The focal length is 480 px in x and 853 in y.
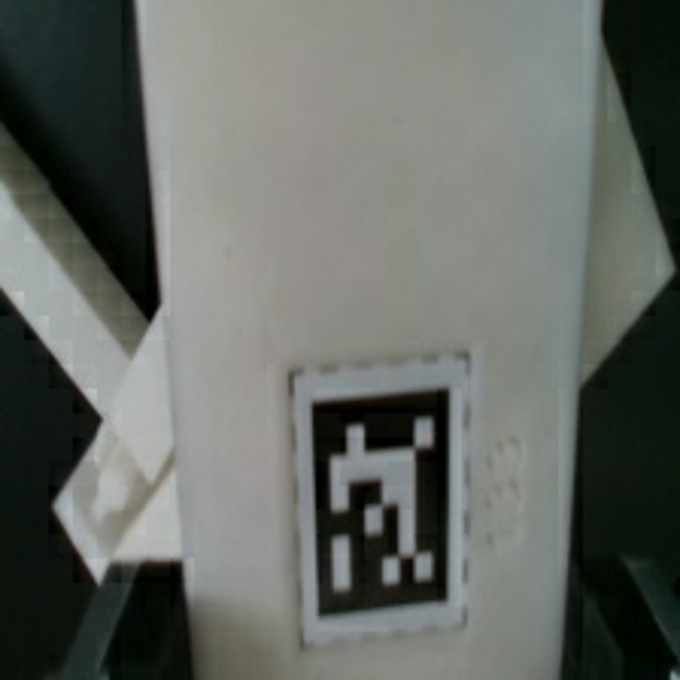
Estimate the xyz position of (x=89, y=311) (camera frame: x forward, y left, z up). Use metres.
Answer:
(0.210, 0.111, 0.006)

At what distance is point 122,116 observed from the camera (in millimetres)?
222

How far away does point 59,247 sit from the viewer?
212mm

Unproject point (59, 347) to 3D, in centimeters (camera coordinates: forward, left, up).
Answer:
(21.2, 12.6, -0.3)

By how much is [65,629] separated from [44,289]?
11.0cm

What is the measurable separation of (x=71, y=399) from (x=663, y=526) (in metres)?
0.310

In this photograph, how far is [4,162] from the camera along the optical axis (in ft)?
0.692

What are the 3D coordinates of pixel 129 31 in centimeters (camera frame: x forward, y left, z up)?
(21.8, 9.8, 7.7)

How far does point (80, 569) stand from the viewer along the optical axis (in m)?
0.250

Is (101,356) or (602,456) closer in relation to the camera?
(101,356)

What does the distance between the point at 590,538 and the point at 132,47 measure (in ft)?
0.881

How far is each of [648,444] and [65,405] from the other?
29.7 cm

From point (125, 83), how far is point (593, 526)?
0.266 metres

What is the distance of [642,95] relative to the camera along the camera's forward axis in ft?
0.748

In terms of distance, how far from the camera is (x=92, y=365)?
214 millimetres

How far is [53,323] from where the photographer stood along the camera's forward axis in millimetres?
211

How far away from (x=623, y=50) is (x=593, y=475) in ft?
0.394

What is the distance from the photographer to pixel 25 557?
0.813 feet

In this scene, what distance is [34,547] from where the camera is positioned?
0.247 metres
